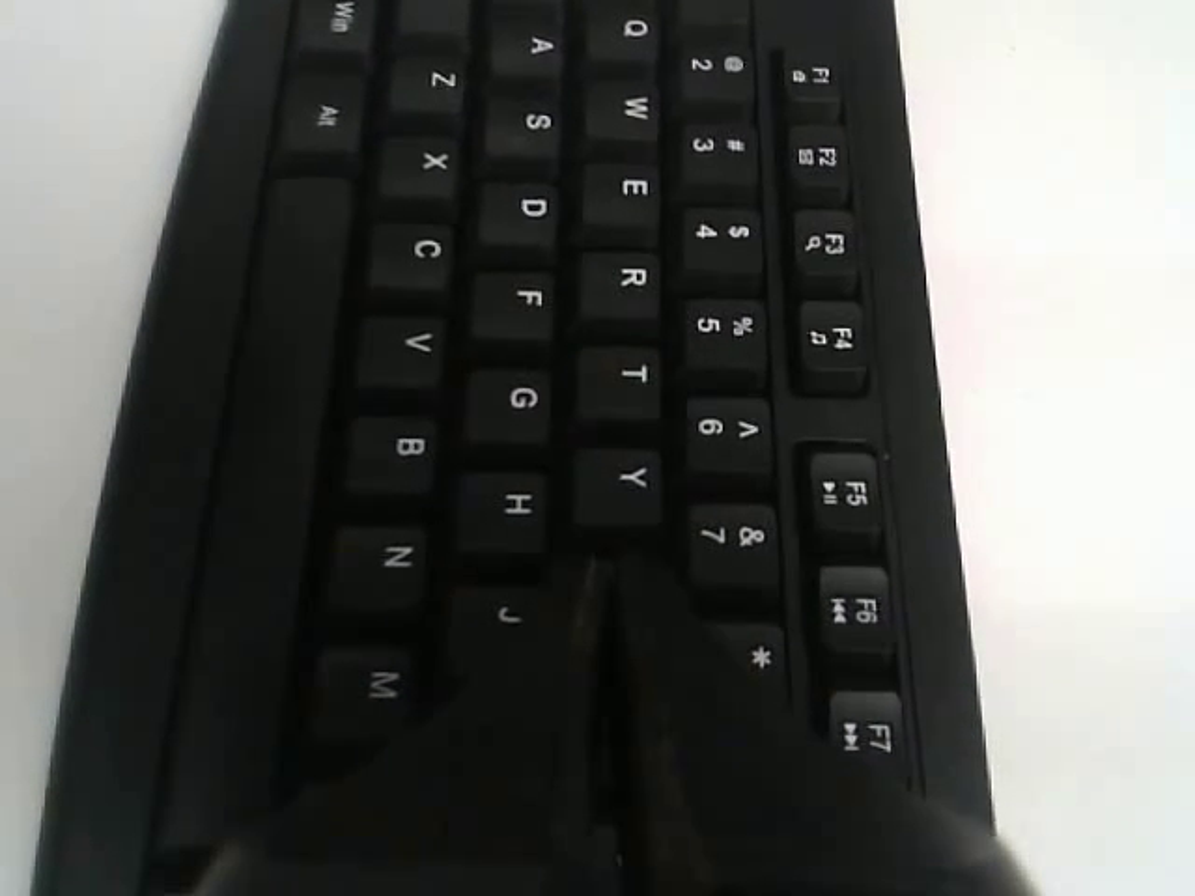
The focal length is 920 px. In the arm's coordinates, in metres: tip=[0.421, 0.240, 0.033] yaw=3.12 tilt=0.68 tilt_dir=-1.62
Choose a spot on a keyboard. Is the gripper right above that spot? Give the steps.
Keyboard: at (533, 301)
Where the gripper would land: (598, 676)
Error right in the picture: about -0.012 m
Error up in the picture: about 0.065 m
Picture right, in the arm's axes = (cos(yaw), sin(yaw)) = (cos(3.12), sin(3.12)) = (-1.000, 0.022)
Picture up, in the arm's axes = (-sin(yaw), cos(yaw)) = (-0.022, -1.000)
Move = error right * picture right + error up * picture up = -0.012 * (-1.000, 0.022) + 0.065 * (-0.022, -1.000) = (0.011, -0.065) m
Goal = tip + move = (0.421, 0.240) + (0.011, -0.065) = (0.432, 0.175) m
Distance to move = sqrt(0.011^2 + (-0.065)^2) = 0.066 m
Lined up (within 0.02 m)? 0.066 >= 0.02, so no
